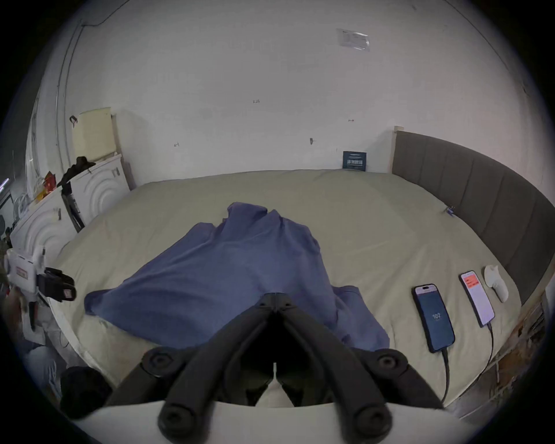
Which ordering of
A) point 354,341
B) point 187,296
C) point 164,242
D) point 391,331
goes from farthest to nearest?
point 164,242, point 187,296, point 391,331, point 354,341

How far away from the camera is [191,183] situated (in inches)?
36.20

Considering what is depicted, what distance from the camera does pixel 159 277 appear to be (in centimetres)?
28.4

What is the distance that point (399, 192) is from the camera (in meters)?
0.60

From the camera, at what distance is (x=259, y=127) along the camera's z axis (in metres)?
0.93

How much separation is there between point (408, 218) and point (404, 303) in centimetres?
32.9

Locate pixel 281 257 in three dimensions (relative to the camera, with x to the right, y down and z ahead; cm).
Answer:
(0.7, 7.3, 33.8)

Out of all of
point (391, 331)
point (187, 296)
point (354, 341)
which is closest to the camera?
point (354, 341)

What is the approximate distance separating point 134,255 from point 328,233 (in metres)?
0.57

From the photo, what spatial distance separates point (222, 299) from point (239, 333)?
8.85 inches

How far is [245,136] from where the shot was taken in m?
0.96

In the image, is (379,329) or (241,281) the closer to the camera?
(379,329)

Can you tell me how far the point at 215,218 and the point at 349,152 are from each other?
94.5 cm

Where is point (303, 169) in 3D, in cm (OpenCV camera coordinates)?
(16.1, -33.4, 99.7)

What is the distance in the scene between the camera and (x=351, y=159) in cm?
99.6

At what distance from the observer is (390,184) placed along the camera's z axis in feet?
2.31

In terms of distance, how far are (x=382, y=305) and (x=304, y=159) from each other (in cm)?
97.3

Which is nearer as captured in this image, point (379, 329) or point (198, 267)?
point (379, 329)

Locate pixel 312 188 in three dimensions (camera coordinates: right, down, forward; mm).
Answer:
(153, -145, 693)

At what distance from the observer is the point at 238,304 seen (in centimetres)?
24.8

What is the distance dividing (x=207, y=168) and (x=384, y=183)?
113.4 cm

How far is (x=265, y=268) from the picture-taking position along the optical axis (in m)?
0.32

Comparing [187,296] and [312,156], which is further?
[312,156]
